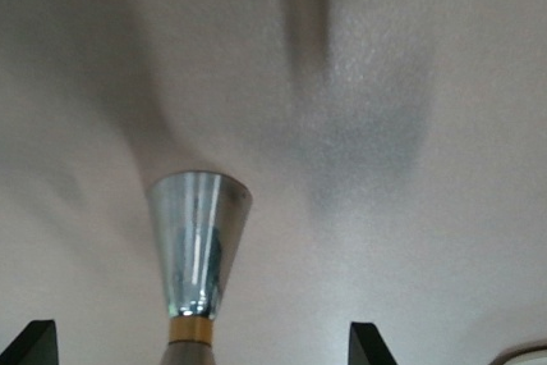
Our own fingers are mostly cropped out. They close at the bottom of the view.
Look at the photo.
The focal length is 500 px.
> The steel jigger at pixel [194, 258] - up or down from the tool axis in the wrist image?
up
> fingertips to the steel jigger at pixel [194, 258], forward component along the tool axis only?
approximately 0.8 centimetres
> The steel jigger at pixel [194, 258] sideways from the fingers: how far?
left: 0.3 centimetres
